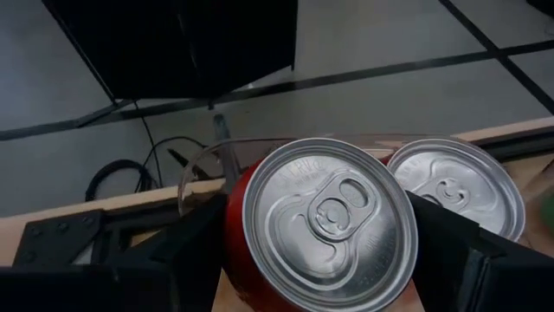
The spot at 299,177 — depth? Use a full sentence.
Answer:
From the lens, the spot at 299,177 is about 0.09 m away.
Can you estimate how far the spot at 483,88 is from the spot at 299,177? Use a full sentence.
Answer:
A straight line from the spot at 299,177 to the spot at 483,88 would be 1.82 m long.
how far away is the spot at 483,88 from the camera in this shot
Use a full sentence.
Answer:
The picture puts the spot at 483,88 at a depth of 1.50 m.
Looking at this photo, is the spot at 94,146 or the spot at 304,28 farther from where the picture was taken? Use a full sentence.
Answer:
Between the spot at 304,28 and the spot at 94,146, the one that lies farther from the camera is the spot at 304,28.
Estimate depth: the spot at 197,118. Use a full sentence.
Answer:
From the lens, the spot at 197,118 is about 1.47 m away.
